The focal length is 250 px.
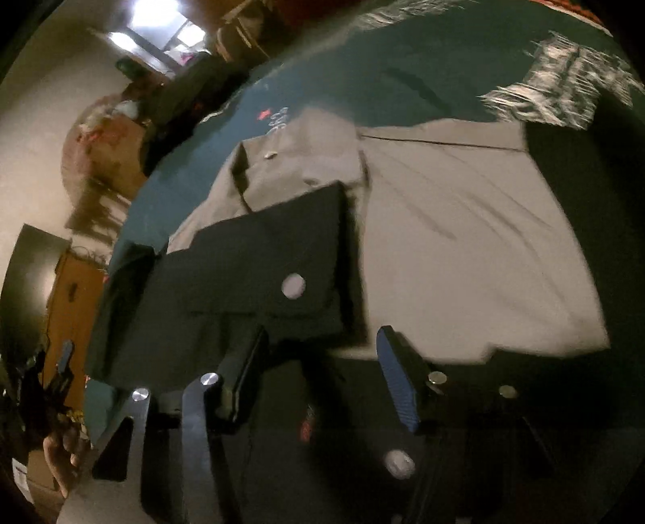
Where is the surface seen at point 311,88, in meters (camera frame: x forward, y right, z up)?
(0.257, -0.009, 0.232)

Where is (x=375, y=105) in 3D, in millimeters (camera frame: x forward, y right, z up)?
(175, 48, 140)

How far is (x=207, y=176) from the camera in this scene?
1.068 feet

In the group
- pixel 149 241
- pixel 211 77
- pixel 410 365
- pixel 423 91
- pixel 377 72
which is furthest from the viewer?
pixel 211 77

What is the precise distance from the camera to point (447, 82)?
138mm

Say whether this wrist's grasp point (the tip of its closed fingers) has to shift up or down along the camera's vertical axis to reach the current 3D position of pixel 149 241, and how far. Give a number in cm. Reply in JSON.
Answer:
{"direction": "up", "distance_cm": 8.7}

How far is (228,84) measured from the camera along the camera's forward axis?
527 millimetres

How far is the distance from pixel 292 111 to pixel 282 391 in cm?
29.4

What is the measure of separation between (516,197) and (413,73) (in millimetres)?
169

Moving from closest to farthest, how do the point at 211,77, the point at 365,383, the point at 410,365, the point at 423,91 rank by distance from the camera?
the point at 410,365, the point at 365,383, the point at 423,91, the point at 211,77

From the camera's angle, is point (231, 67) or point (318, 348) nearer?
point (318, 348)

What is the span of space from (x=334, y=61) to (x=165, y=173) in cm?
47.6

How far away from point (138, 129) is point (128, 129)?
76 mm

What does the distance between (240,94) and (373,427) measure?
0.629 meters

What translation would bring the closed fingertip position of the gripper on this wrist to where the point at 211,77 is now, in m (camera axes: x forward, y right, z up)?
(0.369, -0.309, 0.580)

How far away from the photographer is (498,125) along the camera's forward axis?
3.72 inches

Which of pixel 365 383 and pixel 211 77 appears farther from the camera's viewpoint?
pixel 211 77

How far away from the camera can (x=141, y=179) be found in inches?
47.19

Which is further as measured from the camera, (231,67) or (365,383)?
(231,67)

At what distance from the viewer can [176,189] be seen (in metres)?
0.397

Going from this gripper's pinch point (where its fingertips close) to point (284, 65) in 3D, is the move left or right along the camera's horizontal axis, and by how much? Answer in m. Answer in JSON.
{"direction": "left", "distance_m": 0.073}

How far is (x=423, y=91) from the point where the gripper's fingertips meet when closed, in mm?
198

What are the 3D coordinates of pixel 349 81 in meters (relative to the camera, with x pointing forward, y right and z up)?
(0.215, 0.033, 0.207)

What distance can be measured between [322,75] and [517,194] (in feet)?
0.989

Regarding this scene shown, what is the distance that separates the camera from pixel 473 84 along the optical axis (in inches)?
4.82

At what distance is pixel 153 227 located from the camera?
0.391 m

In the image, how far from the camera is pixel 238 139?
315 mm
